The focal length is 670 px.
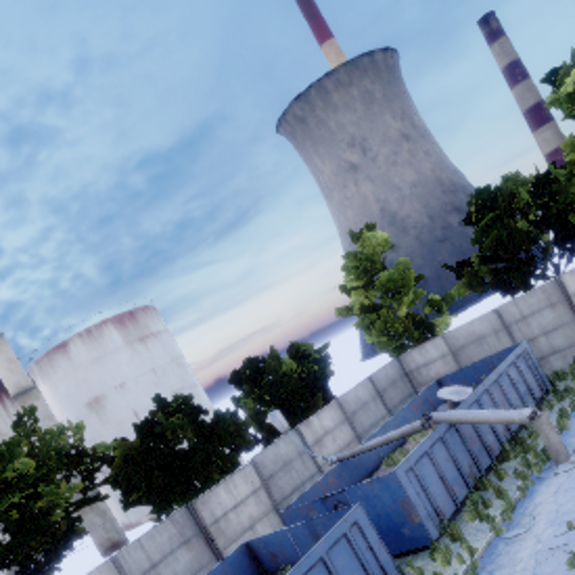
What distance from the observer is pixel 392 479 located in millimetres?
16383

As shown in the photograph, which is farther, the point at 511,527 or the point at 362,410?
the point at 362,410

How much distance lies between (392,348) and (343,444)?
734 cm

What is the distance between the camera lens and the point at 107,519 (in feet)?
164

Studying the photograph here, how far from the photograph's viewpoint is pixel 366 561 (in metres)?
14.4

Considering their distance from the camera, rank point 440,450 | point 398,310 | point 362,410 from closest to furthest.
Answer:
1. point 440,450
2. point 362,410
3. point 398,310

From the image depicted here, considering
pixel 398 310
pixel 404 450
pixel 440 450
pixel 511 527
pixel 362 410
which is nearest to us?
pixel 511 527

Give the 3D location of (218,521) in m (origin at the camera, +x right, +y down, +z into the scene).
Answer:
(-2.17, 7.56, 20.47)

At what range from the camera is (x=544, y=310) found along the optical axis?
27586 mm

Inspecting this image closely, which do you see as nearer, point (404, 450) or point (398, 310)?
point (404, 450)

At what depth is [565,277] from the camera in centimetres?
2697

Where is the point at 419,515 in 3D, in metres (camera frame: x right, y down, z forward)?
(3.38, 5.89, 16.23)

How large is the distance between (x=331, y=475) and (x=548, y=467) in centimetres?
686

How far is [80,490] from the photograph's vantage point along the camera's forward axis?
21.9 meters

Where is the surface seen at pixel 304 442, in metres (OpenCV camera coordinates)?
(0.67, 6.09, 24.98)

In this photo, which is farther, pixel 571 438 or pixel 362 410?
pixel 362 410

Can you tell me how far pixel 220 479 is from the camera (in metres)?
23.5

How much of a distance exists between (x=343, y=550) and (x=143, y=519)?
4752 cm

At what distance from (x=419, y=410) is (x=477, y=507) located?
32.4 ft

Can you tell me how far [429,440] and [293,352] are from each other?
14301 millimetres

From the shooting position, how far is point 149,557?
18.5 m

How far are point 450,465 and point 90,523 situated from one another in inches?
1549

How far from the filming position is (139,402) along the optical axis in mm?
57974
